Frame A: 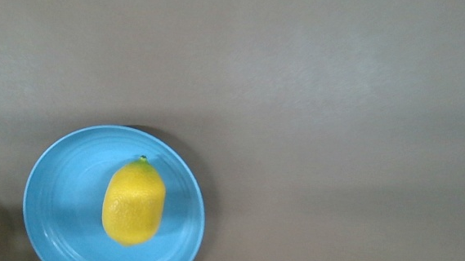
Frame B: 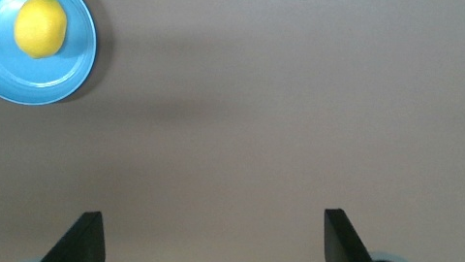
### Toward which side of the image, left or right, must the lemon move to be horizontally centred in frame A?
Right

